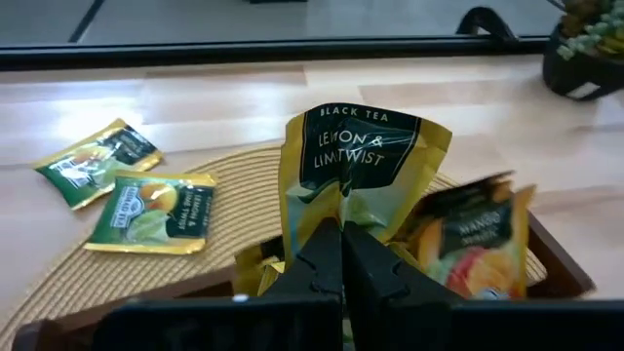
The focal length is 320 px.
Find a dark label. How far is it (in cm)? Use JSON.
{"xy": [358, 136], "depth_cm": 9.8}
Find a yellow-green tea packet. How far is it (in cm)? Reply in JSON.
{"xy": [81, 169], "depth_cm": 24.8}
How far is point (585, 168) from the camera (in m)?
0.297
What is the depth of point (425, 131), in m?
0.100
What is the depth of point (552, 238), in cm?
16.4
